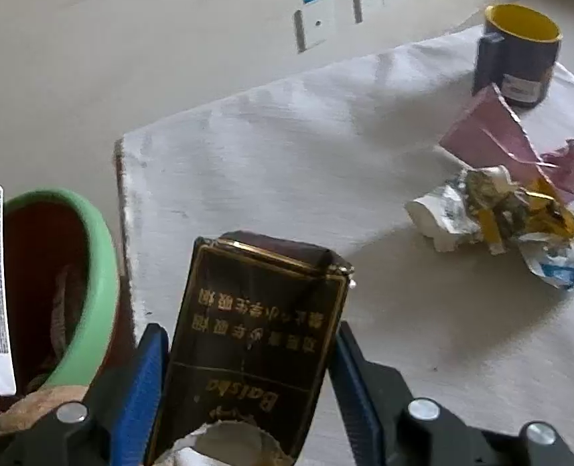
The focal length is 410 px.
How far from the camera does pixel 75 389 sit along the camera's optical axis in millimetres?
198

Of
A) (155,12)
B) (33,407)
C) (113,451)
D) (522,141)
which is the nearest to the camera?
(113,451)

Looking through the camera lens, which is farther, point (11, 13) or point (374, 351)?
point (11, 13)

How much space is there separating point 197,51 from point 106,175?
23.5cm

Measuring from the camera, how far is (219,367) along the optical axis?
0.109m

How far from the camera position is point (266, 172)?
357 millimetres

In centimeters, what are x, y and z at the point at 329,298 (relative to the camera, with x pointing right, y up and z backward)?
(1.2, -1.8, -11.4)

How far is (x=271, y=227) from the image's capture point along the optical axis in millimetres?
321

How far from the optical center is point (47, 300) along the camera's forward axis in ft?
1.440

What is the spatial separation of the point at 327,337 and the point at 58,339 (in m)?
0.389

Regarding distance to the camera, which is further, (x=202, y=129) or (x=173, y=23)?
(x=173, y=23)

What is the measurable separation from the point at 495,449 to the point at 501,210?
8.07 inches

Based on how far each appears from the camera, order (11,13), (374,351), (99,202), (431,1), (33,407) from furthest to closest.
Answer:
(431,1) > (99,202) > (11,13) > (374,351) > (33,407)

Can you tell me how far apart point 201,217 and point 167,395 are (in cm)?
24.0

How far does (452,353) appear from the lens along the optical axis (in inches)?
9.67

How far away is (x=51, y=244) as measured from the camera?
393mm

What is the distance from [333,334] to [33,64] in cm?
49.5

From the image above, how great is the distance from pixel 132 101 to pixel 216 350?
52.7 centimetres

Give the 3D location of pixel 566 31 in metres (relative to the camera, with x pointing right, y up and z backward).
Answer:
(1.166, 0.805, -1.241)

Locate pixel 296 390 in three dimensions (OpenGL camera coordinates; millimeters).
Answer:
(3, -43, -109)

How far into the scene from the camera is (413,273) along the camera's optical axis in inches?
11.13

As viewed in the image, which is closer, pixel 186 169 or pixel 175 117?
pixel 186 169

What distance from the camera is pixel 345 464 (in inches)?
8.45
